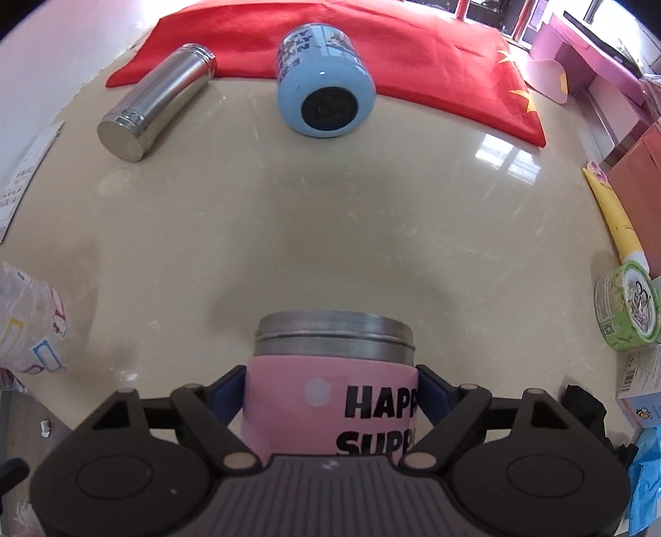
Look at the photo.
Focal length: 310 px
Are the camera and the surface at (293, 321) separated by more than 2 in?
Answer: yes
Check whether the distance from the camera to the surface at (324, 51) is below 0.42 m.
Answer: yes
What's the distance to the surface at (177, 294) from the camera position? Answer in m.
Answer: 0.203 m from the camera.
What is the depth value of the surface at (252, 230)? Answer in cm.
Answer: The camera is 22.1 cm from the surface at (252, 230).
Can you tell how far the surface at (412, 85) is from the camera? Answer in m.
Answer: 0.280 m or so.
